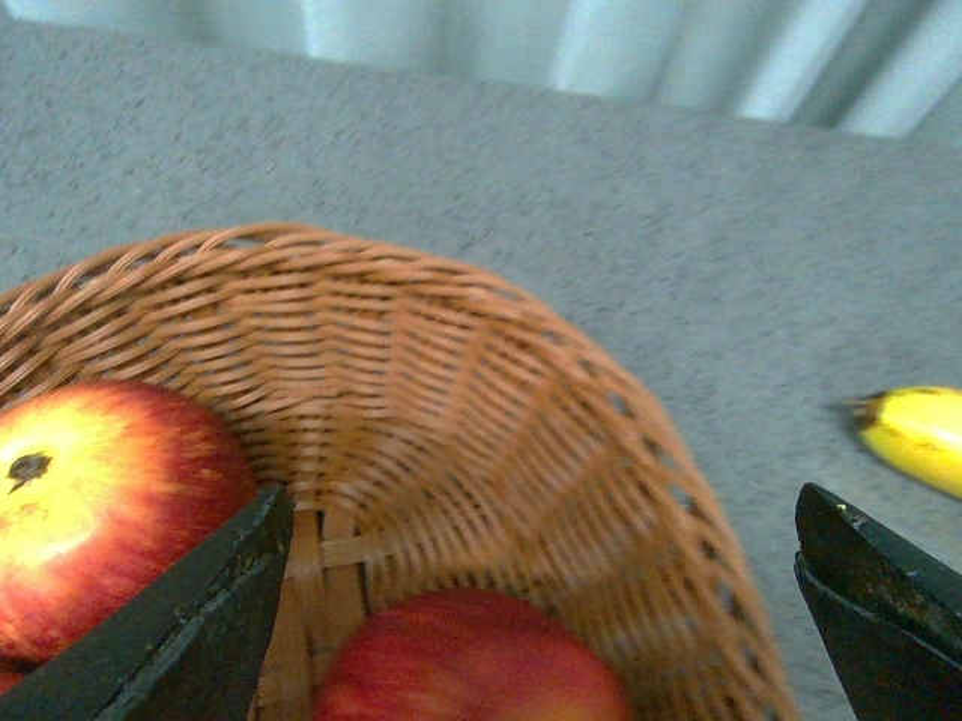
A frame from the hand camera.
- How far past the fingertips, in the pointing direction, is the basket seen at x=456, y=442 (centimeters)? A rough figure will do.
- Approx. 9 centimetres.
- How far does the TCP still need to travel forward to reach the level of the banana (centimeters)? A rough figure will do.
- Approx. 11 centimetres.
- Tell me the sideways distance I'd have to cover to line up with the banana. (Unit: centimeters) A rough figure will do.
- Right: 16 centimetres.
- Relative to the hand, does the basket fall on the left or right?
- Left.
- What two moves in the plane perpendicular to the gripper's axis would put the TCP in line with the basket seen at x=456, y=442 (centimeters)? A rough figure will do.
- Left: 2 centimetres / down: 6 centimetres.
